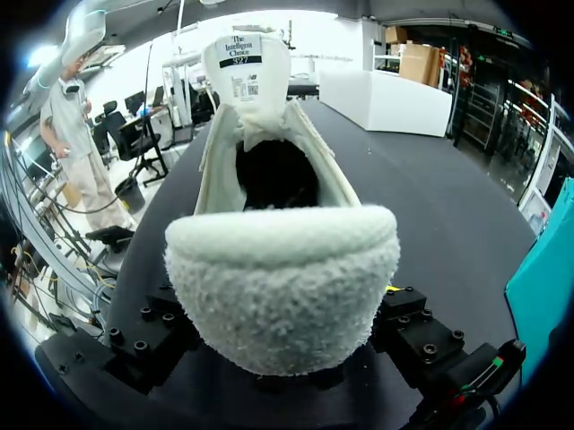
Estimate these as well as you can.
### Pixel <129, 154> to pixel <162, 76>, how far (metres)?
Estimated: 0.91 m.

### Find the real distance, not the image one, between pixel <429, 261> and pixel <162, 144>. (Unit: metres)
Approximately 2.29 m.

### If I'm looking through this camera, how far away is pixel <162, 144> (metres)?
1.66 m from the camera.

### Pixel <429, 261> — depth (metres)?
The depth is 0.14 m.

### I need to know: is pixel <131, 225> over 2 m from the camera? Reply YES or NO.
NO

